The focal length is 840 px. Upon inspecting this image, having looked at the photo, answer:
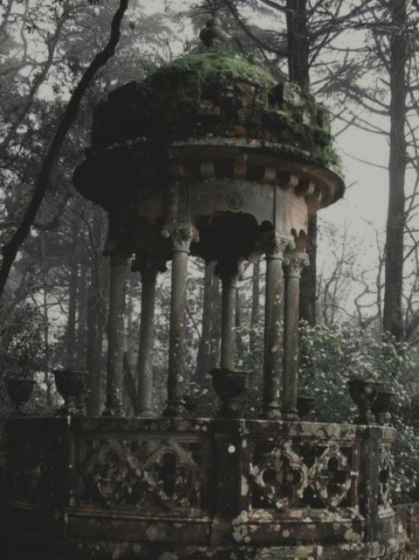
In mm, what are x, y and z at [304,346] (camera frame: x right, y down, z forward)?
(1489, 1032, 13133)

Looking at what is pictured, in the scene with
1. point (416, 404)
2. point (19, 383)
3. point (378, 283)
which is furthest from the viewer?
point (378, 283)

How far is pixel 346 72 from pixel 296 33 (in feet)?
18.6

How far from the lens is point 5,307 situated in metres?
20.8

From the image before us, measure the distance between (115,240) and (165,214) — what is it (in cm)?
117

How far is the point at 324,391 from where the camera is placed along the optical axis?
41.2ft

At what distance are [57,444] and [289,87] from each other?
15.2 ft

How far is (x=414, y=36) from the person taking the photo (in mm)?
18406

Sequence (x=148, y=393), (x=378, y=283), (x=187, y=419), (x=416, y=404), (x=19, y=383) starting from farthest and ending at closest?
(x=378, y=283)
(x=416, y=404)
(x=148, y=393)
(x=19, y=383)
(x=187, y=419)

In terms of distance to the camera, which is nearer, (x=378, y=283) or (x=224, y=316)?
(x=224, y=316)

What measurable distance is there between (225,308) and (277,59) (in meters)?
9.16

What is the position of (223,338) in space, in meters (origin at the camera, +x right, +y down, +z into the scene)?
(0.19, 0.77, 11.14)

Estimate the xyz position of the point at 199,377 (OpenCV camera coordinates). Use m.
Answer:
(-0.30, 2.76, 23.77)

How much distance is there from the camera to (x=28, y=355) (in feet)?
48.8

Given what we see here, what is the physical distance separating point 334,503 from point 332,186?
3902 millimetres

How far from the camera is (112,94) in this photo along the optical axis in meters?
9.81

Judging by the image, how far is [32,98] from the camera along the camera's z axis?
19781 mm

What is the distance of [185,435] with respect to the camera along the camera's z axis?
7.47 m

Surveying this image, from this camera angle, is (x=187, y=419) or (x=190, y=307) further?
(x=190, y=307)

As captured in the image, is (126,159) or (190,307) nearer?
(126,159)

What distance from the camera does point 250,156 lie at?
29.2 ft

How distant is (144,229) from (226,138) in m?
2.13

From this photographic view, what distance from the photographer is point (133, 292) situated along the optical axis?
33.5m
